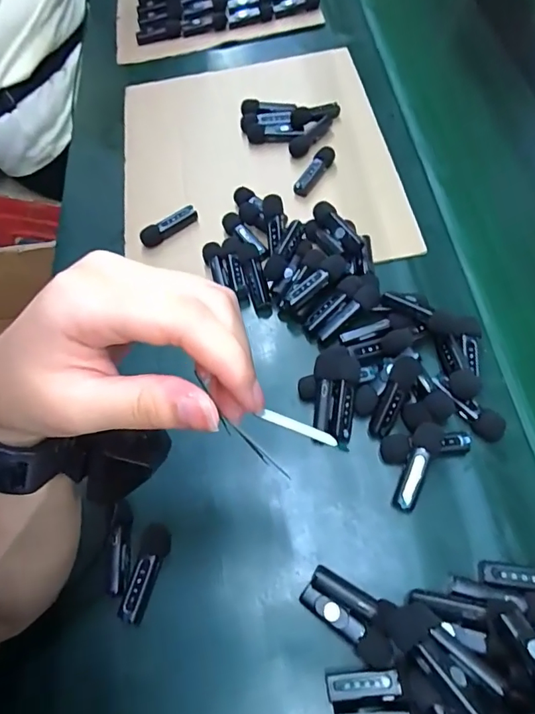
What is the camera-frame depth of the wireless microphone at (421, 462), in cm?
35.5
